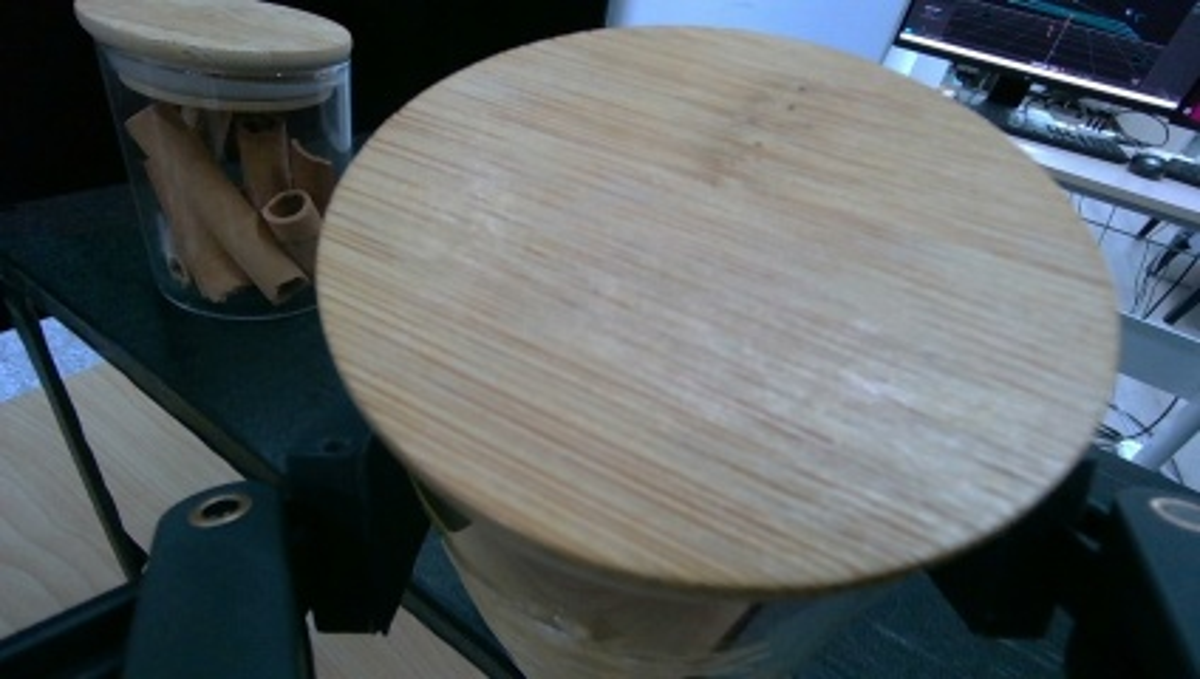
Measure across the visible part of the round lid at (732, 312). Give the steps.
Actual size ~ 5.6 cm
Edges: (318, 278), (1116, 344)
Size in the image = sqrt((1116 - 318)**2 + (344 - 278)**2) = 801 px
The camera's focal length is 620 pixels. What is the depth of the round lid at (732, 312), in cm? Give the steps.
Distance = focal length * actual size / size in the image = 620 * 5.6 / 801 = 4.3 cm
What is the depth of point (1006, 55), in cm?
137.3
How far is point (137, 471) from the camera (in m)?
0.39
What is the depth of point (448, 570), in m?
0.14
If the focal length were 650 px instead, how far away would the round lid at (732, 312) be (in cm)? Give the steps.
Distance = focal length * actual size / size in the image = 650 * 5.6 / 801 = 4.5 cm
